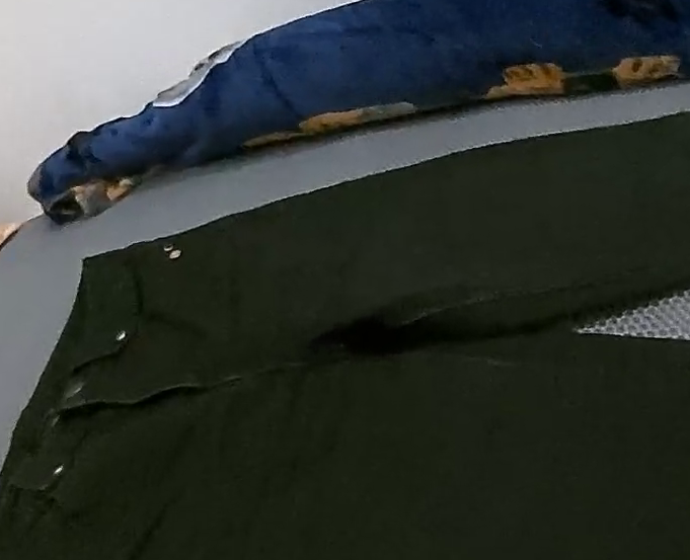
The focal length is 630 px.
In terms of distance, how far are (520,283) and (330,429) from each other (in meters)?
0.12

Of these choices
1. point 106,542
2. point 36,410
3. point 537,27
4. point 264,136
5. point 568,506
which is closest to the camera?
point 568,506

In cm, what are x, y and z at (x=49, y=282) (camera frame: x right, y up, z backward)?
(-30.8, 1.1, -60.1)

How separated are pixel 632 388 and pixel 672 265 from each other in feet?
0.30

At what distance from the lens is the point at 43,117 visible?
2.602ft

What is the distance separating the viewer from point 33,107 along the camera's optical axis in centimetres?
78.4

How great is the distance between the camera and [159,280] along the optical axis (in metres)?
0.46

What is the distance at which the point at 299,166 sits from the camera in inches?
22.12

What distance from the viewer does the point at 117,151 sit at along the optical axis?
65.7 cm

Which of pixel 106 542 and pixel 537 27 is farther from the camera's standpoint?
pixel 537 27

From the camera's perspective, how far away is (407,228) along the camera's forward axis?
0.40 metres

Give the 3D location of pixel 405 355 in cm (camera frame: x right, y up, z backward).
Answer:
(3.0, -3.7, -30.8)

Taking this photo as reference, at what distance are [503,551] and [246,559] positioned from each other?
0.368ft

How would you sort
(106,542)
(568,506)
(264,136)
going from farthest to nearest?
(264,136) > (106,542) > (568,506)

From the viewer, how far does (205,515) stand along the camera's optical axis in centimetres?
27.8

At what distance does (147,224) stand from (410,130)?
10.43 inches

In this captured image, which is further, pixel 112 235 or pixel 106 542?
pixel 112 235

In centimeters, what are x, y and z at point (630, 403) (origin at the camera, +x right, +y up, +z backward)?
(12.1, -5.1, -24.3)

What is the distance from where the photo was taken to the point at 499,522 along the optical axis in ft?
0.73

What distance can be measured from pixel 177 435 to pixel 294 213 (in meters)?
0.21

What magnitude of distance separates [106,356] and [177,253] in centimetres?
11.3

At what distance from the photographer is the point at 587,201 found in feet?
1.21

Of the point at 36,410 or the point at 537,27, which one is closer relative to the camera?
the point at 36,410
